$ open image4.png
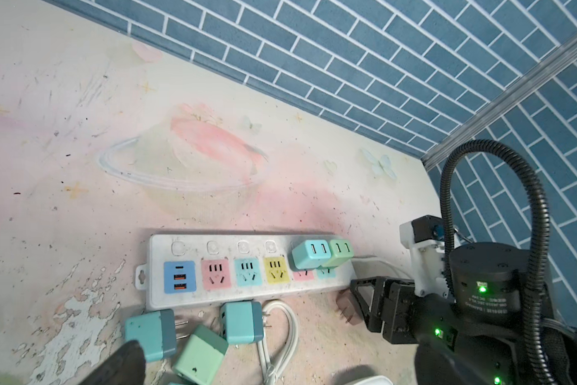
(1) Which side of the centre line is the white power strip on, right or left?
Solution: Left
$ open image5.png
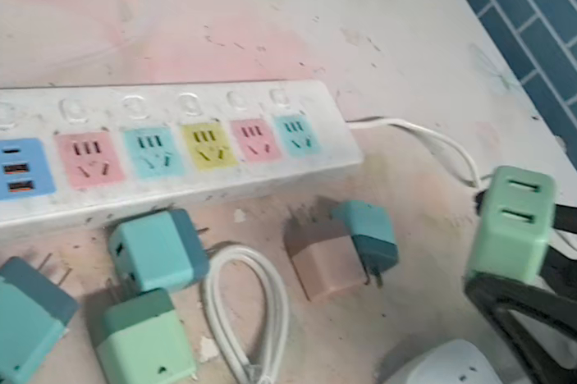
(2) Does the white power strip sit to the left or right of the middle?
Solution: Left
